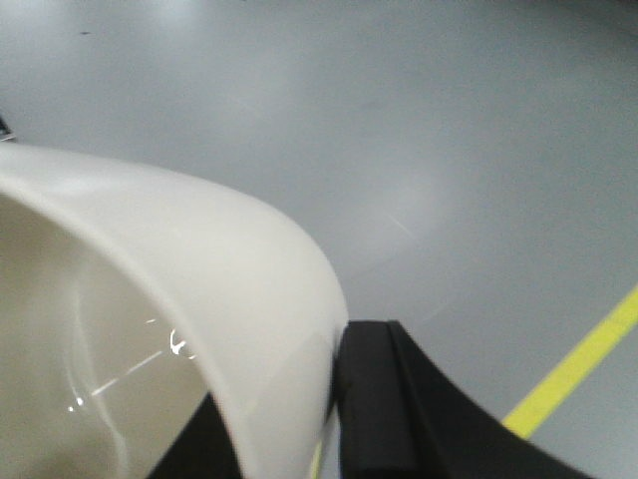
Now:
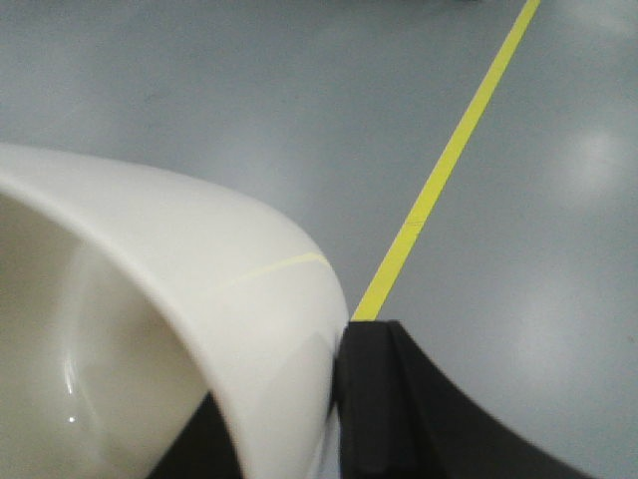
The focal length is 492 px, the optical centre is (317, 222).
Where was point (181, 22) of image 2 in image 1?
[413, 37]
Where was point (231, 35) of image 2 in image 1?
[460, 60]
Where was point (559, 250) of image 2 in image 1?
out of view
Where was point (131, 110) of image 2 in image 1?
[348, 113]
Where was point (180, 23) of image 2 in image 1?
[412, 38]
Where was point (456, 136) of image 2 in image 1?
out of view
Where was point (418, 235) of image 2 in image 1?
[626, 332]
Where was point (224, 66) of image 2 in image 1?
[446, 90]
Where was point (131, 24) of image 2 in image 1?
[365, 29]
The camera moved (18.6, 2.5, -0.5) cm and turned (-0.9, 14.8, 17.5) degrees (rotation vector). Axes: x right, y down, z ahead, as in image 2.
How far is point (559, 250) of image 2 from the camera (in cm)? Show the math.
Match in image 1: out of view, so can't triangulate
Estimated depth ≈ 134.6 cm
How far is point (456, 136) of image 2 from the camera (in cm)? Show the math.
Match in image 1: out of view, so can't triangulate
Estimated depth ≈ 165.2 cm
